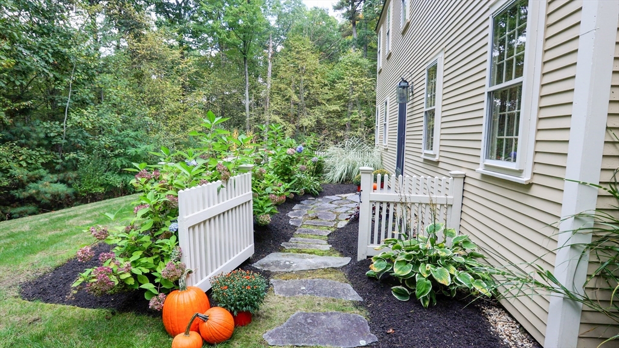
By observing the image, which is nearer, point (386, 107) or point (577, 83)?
point (577, 83)

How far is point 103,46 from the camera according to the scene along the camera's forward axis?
8383 millimetres

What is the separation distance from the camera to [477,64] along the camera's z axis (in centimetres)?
303

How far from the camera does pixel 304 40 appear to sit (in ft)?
53.5

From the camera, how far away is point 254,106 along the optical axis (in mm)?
17797

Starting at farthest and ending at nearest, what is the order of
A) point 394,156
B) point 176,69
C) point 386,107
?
1. point 176,69
2. point 386,107
3. point 394,156

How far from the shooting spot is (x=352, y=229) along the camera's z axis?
4.20m

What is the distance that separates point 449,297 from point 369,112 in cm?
1476

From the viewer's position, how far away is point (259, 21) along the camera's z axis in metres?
14.4

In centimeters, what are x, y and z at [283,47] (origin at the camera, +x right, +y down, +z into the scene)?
(-168, -808, 1873)

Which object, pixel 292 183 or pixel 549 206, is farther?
pixel 292 183

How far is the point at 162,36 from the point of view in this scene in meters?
9.93

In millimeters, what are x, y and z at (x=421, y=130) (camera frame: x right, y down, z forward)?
(1967, -773, 5180)

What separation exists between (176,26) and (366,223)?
1468 cm

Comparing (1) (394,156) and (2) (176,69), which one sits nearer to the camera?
(1) (394,156)

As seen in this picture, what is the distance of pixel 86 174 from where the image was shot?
24.1ft

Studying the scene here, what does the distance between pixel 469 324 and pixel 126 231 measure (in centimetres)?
255

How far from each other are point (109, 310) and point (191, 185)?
1076mm

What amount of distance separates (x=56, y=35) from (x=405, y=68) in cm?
760

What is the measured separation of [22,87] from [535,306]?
9905mm

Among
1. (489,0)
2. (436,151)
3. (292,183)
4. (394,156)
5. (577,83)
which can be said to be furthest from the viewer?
(394,156)

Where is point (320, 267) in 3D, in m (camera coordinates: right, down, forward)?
(0.12, 0.97, 3.05)

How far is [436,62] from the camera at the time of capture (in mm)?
4402
